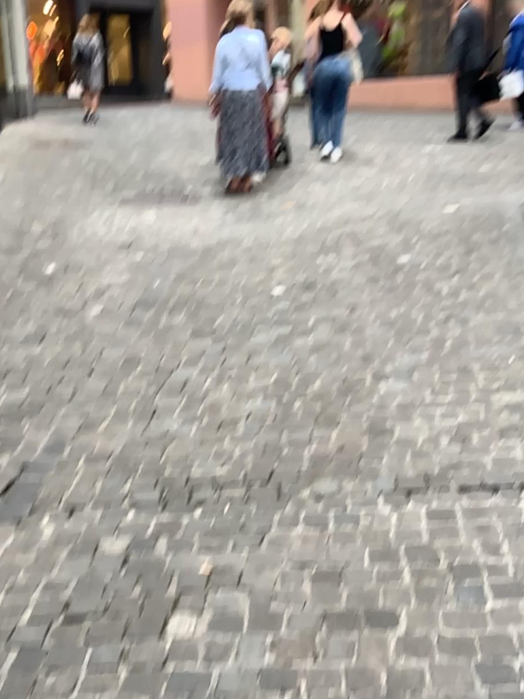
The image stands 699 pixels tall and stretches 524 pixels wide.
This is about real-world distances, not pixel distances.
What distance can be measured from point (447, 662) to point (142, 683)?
71 centimetres

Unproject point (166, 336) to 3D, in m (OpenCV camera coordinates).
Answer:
(-0.46, -0.06, 4.37)

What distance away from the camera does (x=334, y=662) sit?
2.05 metres

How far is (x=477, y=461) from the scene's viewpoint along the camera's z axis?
299cm

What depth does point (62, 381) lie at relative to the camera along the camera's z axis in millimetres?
3971

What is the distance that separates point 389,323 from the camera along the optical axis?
4438 millimetres

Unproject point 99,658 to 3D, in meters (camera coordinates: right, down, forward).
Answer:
(-0.39, 0.75, 2.14)

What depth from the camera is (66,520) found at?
2839 mm

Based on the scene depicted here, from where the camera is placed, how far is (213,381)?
12.7ft

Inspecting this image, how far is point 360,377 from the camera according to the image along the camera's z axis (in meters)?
3.80

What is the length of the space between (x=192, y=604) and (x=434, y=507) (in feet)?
2.72

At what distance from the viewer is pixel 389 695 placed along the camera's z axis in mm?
1928

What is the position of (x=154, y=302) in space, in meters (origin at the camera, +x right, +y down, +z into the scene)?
(-0.57, -0.25, 4.80)

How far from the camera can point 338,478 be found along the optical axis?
294 centimetres
